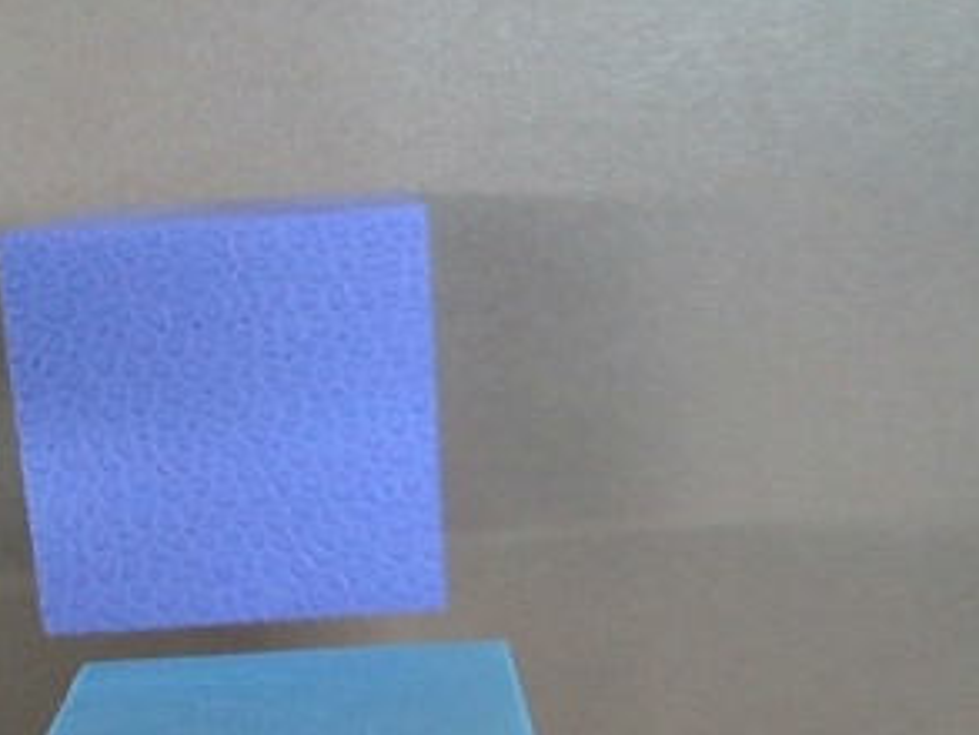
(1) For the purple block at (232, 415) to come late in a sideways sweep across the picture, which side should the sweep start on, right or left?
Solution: Right.
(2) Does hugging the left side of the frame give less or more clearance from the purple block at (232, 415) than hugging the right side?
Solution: Less.
